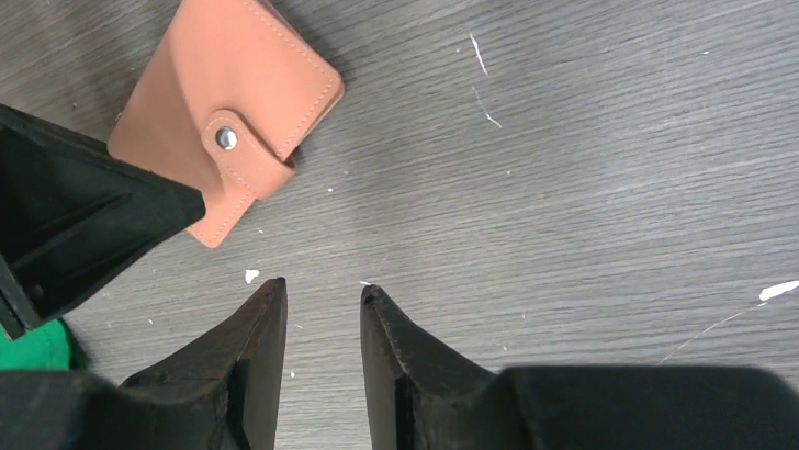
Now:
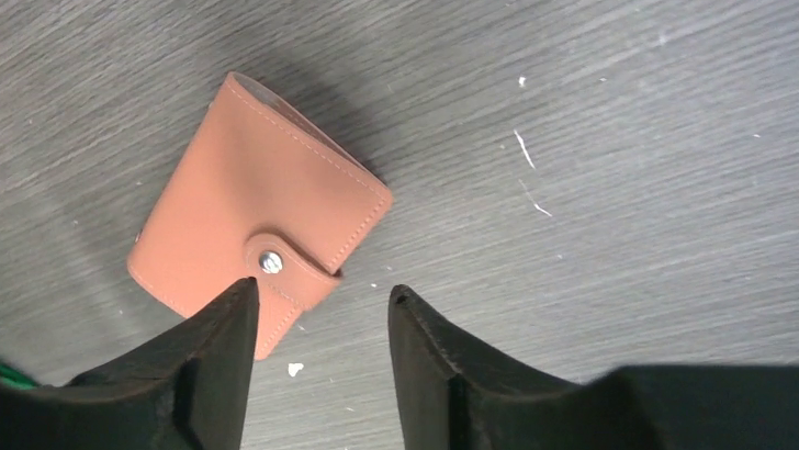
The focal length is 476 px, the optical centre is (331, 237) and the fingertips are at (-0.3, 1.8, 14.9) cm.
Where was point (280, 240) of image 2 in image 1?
[236, 118]
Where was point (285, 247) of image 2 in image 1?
[241, 125]
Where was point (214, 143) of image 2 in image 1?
[190, 19]
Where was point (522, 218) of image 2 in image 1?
[474, 128]
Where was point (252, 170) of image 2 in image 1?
[220, 46]
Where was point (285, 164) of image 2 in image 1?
[248, 42]
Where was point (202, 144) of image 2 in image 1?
[180, 20]
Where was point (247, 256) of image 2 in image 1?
[206, 130]
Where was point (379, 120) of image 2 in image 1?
[346, 16]
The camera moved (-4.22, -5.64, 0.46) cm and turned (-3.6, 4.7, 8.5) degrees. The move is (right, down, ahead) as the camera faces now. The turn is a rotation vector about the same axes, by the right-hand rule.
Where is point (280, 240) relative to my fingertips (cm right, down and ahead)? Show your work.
Same point in image 1: (236, 118)
Lens distortion: small
With the camera's turn undone = (236, 118) rotated by (3.6, -4.7, -8.5) degrees = (173, 102)
Disparity in y = 102 − 240 = -138 px
Pixels from centre = 102 − 237 = -135 px
Depth = (focal length × move down − pixels from centre × move ahead) / disparity = (476 × (-5.64) − (-135) × 0.46) / (-138) = (-2684.64 − (-62.1)) / (-138) = -2622.54 / (-138) = 19.0 cm
Right of the camera = (x − centre x) × depth / focal length = (280 − 331) × 19.0 / 476 = -2.0 cm
Down from the camera = (y − centre y) × depth / focal length = (240 − 237) × 19.0 / 476 = 0.1 cm
Offset = (right, down, depth) − fingertips = (-2.0, 0.1, 19.0) − (-0.3, 1.8, 14.9) = (-1.7, -1.7, 4.1) cm
Between the fingers? no
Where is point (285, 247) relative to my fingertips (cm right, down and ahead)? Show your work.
Same point in image 1: (241, 125)
Lens distortion: small
With the camera's turn undone = (241, 125) rotated by (3.6, -4.7, -8.5) degrees = (180, 108)
Disparity in y = 108 − 247 = -139 px
Pixels from centre = 108 − 237 = -129 px
Depth = (focal length × move down − pixels from centre × move ahead) / disparity = (476 × (-5.64) − (-129) × 0.46) / (-139) = (-2684.64 − (-59.34)) / (-139) = -2625.3 / (-139) = 18.9 cm
Right of the camera = (x − centre x) × depth / focal length = (285 − 331) × 18.9 / 476 = -1.8 cm
Down from the camera = (y − centre y) × depth / focal length = (247 − 237) × 18.9 / 476 = 0.4 cm
Offset = (right, down, depth) − fingertips = (-1.8, 0.4, 18.9) − (-0.3, 1.8, 14.9) = (-1.5, -1.4, 4.0) cm
Between the fingers? no
